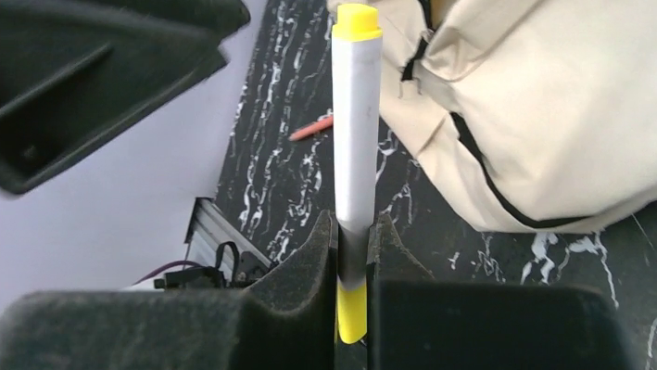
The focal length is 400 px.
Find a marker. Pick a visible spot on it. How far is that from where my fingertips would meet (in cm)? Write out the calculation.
Where the fingertips would meet: pixel (358, 222), depth: about 14.9 cm
Marker: pixel (355, 29), depth: about 9.6 cm
Forward = object depth - fingertip depth = 9.6 - 14.9 = -5.3 cm
Right of the fingertips: about 0.2 cm
Down from the fingertips: about -5.2 cm
Distance = sqrt(forward^2 + right^2 + down^2) = sqrt((-5.3)^2 + 0.2^2 + (-5.2)^2) = 7.4 cm
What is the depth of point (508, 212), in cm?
25.6
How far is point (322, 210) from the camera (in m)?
0.510
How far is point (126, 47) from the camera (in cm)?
13.0
